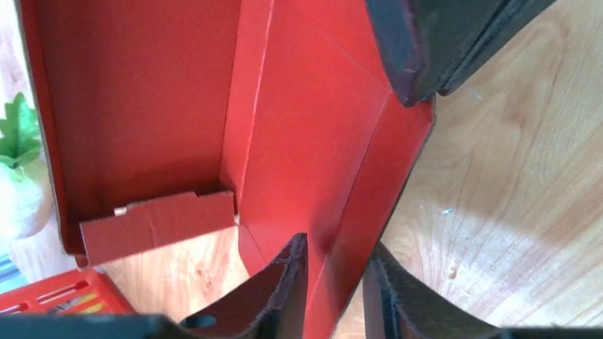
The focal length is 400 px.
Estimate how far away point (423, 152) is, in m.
0.152
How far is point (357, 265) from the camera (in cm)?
12.5
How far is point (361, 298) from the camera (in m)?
0.202
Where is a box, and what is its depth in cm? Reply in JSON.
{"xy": [219, 108], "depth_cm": 18.9}
